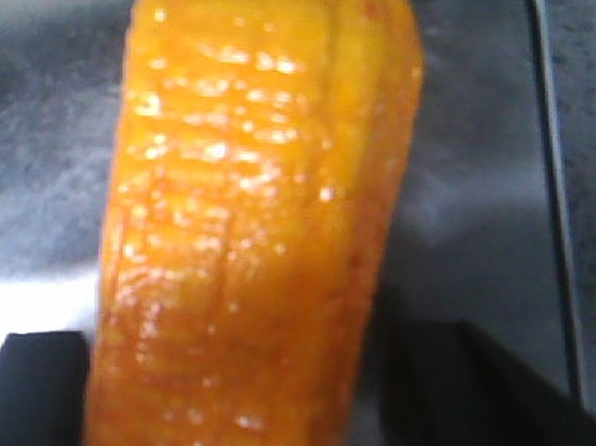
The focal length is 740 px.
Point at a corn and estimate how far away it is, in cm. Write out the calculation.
Position in the image: (253, 214)
Edge pixels: (105, 219), (382, 253)
Apparent size = sqrt((382 - 105)^2 + (253 - 219)^2) = 279 px
True size ≈ 3.6 cm
Depth = focal length * true size / apparent size = 740 * 3.6 / 279 = 9.5 cm
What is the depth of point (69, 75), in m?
0.139
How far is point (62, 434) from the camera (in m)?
0.087
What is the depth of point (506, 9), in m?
0.129
